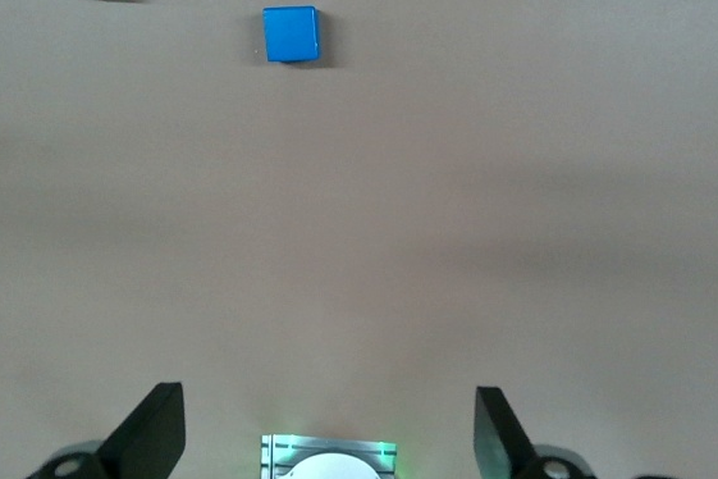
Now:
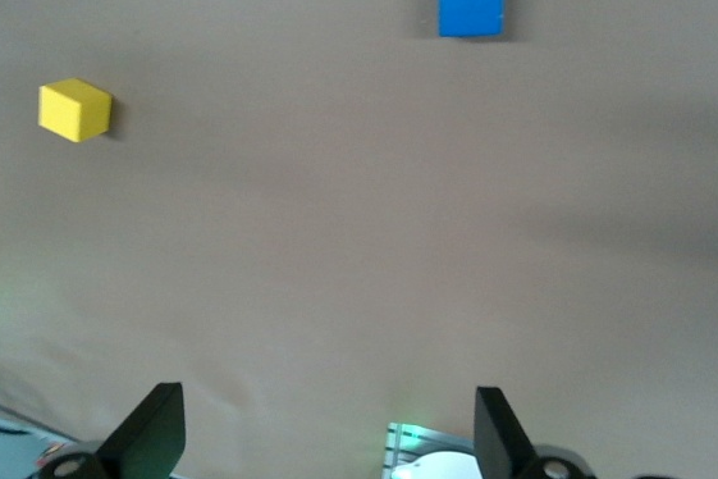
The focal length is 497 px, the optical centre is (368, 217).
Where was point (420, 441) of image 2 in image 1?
[294, 451]
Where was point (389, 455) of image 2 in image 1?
[265, 472]
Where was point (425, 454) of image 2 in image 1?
[298, 462]
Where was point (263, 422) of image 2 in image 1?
hidden
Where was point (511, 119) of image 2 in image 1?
[339, 133]
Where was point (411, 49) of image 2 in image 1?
[247, 75]
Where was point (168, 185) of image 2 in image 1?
[12, 215]
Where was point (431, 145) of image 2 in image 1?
[273, 159]
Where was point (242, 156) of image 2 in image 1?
[92, 181]
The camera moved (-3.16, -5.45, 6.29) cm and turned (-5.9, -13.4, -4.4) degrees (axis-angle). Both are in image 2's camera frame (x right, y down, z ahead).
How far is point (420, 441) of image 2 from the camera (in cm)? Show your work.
Match in image 1: (294, 451)
Lens distortion: small
Corrected for the turn = (294, 451) rotated by (5.9, 13.4, 4.4) degrees = (397, 387)
Parallax in y = 387 - 441 = -54 px
Pixels from centre = 387 - 217 = 170 px
Depth = (focal length × move down - pixels from centre × move ahead) / parallax = (497 × (-5.45) - 170 × 6.29) / (-54) = (-2708.65 - 1069.3) / (-54) = -3777.95 / (-54) = 70.0 cm
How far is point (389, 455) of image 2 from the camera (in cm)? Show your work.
Match in image 1: (265, 472)
Lens distortion: small
Corrected for the turn = (265, 472) rotated by (5.9, 13.4, 4.4) degrees = (369, 402)
Parallax in y = 402 - 455 = -53 px
Pixels from centre = 402 - 217 = 185 px
Depth = (focal length × move down - pixels from centre × move ahead) / parallax = (497 × (-5.45) - 185 × 6.29) / (-53) = (-2708.65 - 1163.65) / (-53) = -3872.3 / (-53) = 73.1 cm
